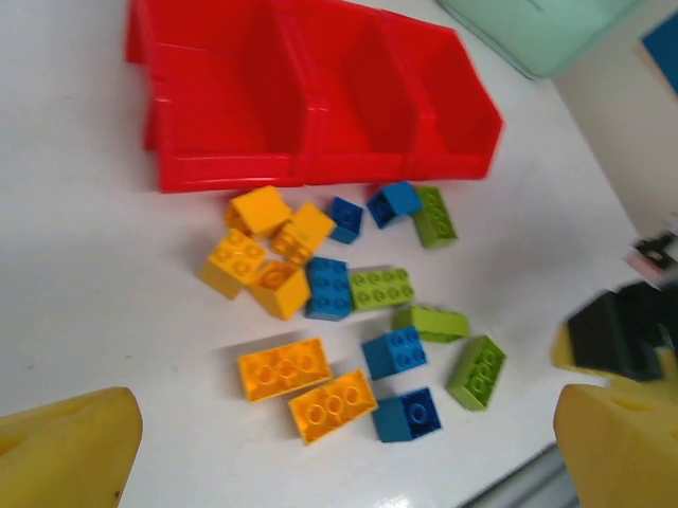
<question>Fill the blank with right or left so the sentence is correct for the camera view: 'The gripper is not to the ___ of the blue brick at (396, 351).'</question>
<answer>Right</answer>
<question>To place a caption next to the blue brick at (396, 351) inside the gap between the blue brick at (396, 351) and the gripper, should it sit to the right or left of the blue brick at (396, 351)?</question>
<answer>Left</answer>
